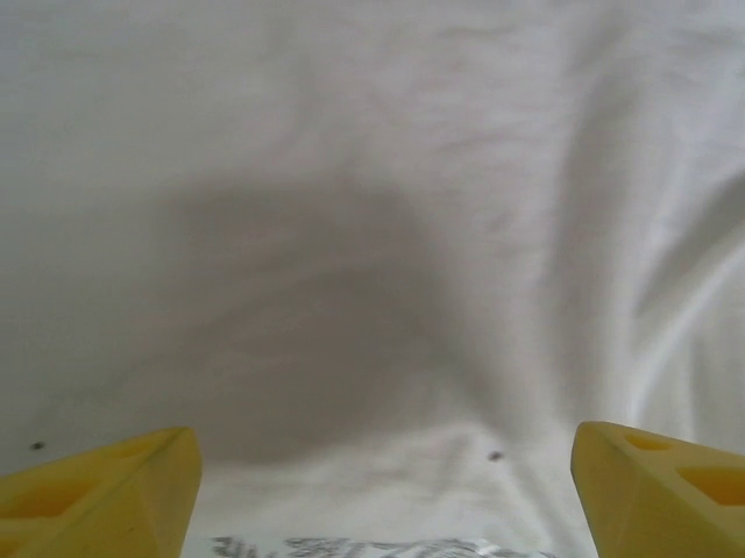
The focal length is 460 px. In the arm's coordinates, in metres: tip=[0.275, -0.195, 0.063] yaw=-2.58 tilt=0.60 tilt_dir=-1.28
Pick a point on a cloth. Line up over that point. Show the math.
Cloth: at (374, 243)
Going straight down, the gripper lands at: (357, 410)
Gap right in the image ≈ 0.006 m
Gap up in the image ≈ 0.051 m
Image right, in the arm's axes = (cos(yaw), sin(yaw)) = (cos(-2.58), sin(-2.58)) = (-0.846, -0.533)
Image up, in the arm's axes = (-sin(yaw), cos(yaw)) = (0.533, -0.846)
Move = gap right * image right + gap up * image up = 0.006 * (-0.846, -0.533) + 0.051 * (0.533, -0.846) = (0.022, -0.046) m
New position = tip + move = (0.275, -0.195) + (0.022, -0.046) = (0.297, -0.241) m
Length of the move = sqrt(0.022^2 + (-0.046)^2) = 0.051 m
Lined up already (within 0.02 m)? 0.051 >= 0.02, so no
